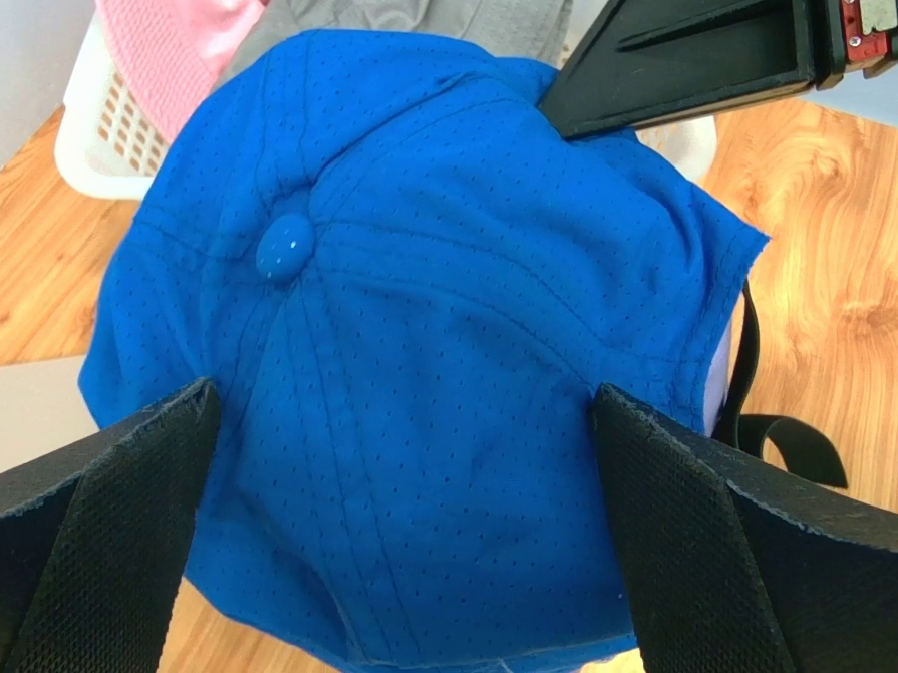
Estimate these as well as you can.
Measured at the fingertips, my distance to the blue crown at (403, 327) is 0.025 meters.
